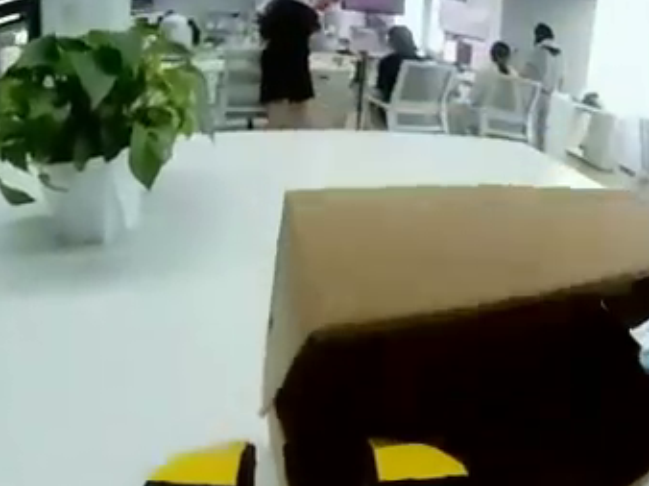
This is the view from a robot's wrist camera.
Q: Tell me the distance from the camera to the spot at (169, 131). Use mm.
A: Somewhere near 480 mm.
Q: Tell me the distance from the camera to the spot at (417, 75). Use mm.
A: Somewhere near 2482 mm.
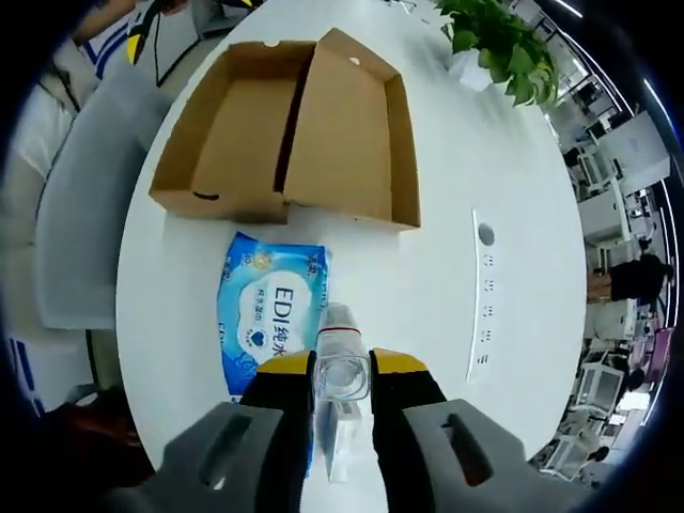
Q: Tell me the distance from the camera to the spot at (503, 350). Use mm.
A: Somewhere near 301 mm.
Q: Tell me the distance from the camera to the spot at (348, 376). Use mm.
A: Somewhere near 98 mm.
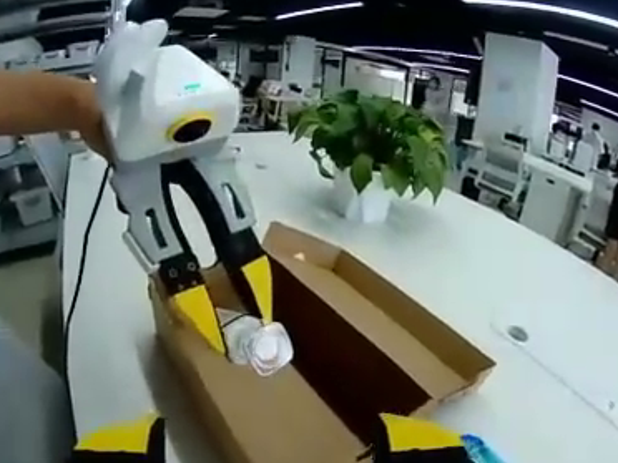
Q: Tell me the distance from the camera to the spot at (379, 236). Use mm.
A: Somewhere near 753 mm.
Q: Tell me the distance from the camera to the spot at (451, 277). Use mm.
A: Somewhere near 617 mm.
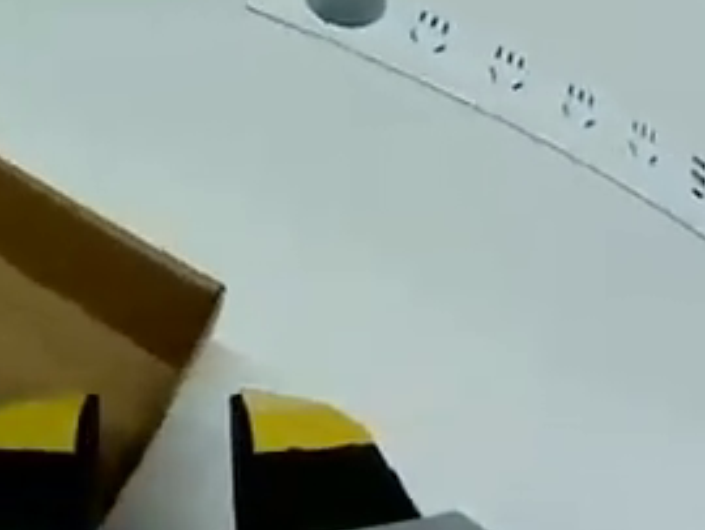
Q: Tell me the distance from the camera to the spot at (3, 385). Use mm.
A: Somewhere near 145 mm.
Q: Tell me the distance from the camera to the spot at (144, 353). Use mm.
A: Somewhere near 171 mm.
